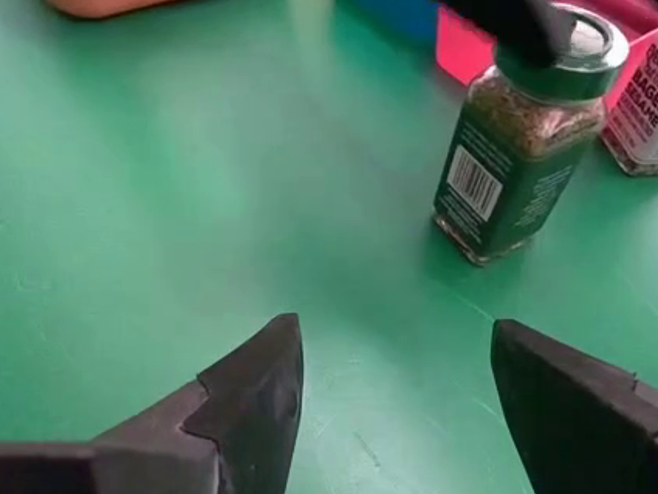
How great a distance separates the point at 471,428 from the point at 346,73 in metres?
0.24

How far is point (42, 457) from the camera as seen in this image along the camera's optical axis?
0.04 metres

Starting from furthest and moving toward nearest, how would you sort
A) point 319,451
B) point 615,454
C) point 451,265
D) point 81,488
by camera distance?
point 451,265 → point 319,451 → point 615,454 → point 81,488

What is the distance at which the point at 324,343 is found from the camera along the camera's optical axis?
215 millimetres

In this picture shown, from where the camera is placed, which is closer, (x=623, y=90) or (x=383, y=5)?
(x=623, y=90)

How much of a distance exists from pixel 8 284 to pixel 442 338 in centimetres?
19.1

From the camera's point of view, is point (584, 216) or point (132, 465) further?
point (584, 216)

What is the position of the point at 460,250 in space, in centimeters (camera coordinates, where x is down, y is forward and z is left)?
(0.2, 24.8, -6.5)

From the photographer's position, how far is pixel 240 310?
224 millimetres

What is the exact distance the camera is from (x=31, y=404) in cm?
19.5

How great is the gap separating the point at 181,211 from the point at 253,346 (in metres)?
0.18

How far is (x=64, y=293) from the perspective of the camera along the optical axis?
226 millimetres

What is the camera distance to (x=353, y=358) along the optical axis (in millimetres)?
211

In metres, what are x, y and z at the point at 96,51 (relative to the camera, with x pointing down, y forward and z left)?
(-0.128, 0.339, 0.152)

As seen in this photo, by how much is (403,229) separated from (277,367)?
0.589ft

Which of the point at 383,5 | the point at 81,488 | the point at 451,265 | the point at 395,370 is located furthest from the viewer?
the point at 383,5

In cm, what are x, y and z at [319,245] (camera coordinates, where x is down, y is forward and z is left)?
(-0.1, 24.8, 0.4)

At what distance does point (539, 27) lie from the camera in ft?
0.44

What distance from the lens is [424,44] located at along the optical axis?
1.191 ft

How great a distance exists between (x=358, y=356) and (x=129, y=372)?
0.09m

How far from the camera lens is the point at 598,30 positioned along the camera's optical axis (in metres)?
0.17

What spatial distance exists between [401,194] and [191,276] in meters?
0.12
